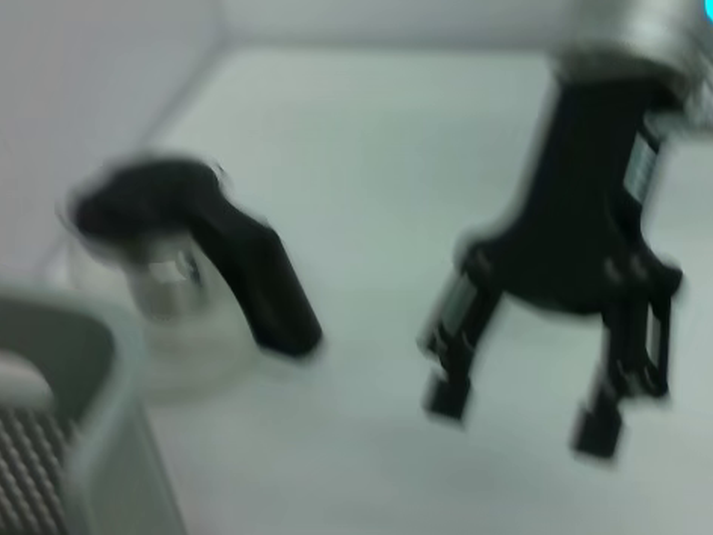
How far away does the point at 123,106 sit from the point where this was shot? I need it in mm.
727
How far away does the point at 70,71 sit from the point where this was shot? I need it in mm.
663
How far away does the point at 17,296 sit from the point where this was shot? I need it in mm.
340
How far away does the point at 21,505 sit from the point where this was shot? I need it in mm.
429
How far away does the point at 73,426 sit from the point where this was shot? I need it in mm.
380
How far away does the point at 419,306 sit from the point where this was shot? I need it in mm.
597
